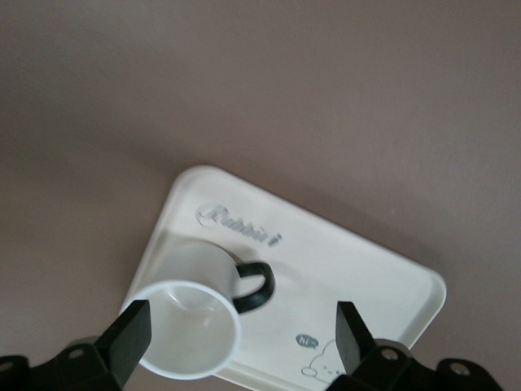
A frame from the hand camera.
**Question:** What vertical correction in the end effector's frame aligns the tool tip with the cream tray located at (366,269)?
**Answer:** 1.0in down.

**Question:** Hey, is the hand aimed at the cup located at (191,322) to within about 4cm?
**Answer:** No.

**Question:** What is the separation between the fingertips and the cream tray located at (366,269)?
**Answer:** ~8.1in.

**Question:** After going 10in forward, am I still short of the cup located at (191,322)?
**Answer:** No.

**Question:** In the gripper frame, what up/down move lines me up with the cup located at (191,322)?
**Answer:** 3.0in down.

